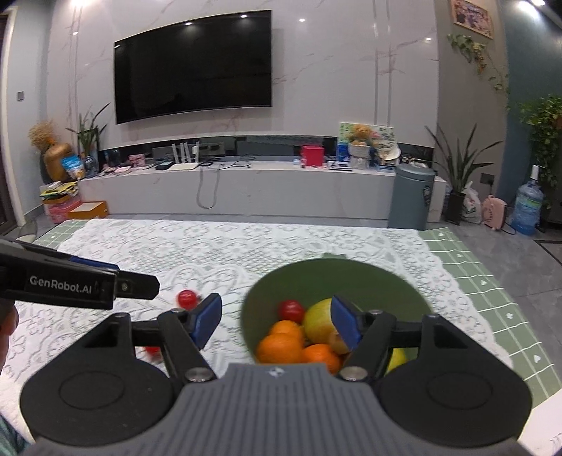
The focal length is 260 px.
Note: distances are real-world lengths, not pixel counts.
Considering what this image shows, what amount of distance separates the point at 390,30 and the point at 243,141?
1360 mm

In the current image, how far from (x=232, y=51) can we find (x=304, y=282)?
1657 mm

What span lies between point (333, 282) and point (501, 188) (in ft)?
7.739

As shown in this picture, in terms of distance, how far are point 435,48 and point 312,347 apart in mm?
2109

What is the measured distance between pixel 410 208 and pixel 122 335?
153.1 cm

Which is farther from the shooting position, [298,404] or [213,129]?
[213,129]

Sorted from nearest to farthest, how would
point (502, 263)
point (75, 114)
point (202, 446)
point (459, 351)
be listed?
point (202, 446)
point (459, 351)
point (502, 263)
point (75, 114)

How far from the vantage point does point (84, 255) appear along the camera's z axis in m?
0.474

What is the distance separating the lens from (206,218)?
1671mm

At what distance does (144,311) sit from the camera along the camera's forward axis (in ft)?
1.112

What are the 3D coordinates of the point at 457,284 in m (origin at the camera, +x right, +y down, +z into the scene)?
(0.321, 0.085, 0.382)

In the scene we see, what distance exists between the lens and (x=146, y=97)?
1524mm

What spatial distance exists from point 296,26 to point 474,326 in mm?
1850

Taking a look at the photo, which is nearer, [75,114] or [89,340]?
[89,340]

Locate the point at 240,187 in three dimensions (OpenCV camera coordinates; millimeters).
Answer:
(-230, -303, 1619)

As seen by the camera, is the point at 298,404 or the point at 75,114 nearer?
the point at 298,404

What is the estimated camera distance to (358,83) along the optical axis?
1488 mm

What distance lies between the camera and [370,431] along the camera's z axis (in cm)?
3.7

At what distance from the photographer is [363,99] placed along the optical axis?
5.046 ft

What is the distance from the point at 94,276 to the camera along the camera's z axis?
107mm

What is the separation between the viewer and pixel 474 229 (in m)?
1.516

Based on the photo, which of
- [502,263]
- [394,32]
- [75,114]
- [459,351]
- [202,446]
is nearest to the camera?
[202,446]

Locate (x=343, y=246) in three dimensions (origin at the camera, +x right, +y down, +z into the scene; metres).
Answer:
(0.131, 0.021, 0.511)
